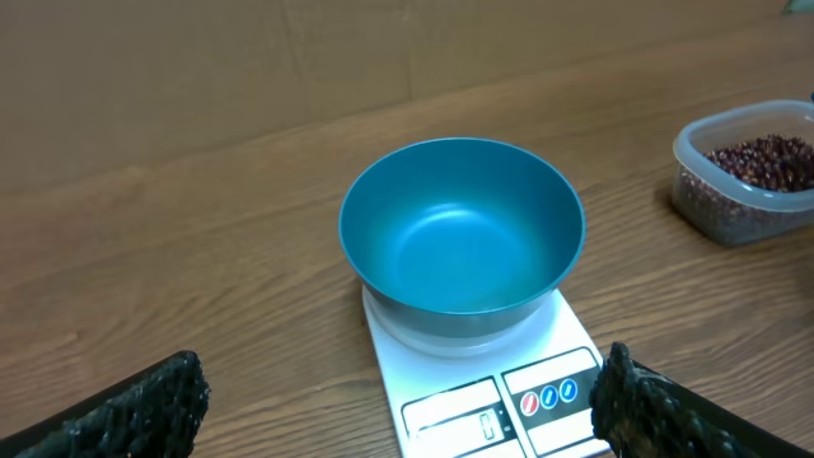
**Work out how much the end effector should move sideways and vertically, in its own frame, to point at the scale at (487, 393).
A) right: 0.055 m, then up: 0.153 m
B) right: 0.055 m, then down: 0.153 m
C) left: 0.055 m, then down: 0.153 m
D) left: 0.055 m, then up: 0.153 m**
B)

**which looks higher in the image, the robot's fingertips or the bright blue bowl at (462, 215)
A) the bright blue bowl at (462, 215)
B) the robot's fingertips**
A)

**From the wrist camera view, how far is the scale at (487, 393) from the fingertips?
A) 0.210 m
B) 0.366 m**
A)

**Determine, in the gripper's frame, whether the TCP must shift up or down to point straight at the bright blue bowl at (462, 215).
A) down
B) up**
A)

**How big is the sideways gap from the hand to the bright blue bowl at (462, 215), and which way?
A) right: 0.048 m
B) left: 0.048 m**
A)

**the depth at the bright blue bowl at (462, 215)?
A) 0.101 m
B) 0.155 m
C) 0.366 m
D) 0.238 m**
C)

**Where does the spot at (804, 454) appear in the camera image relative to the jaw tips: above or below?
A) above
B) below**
B)

